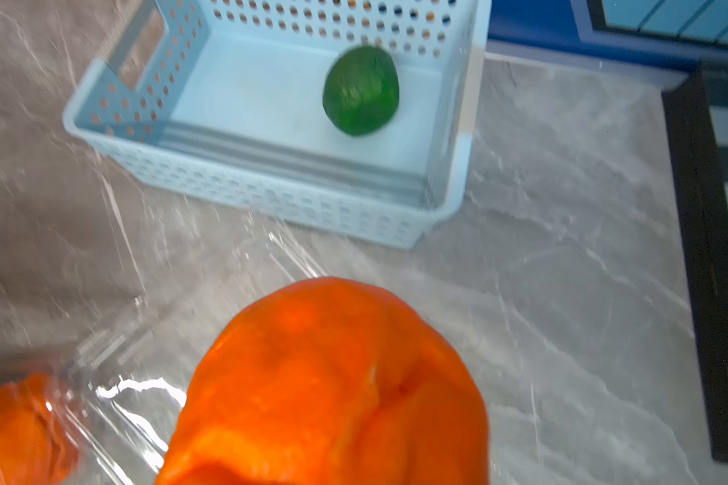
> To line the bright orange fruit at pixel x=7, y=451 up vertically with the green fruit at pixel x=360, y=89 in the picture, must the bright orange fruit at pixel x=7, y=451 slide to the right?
yes
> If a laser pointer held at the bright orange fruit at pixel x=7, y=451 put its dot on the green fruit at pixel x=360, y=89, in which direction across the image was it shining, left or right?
right
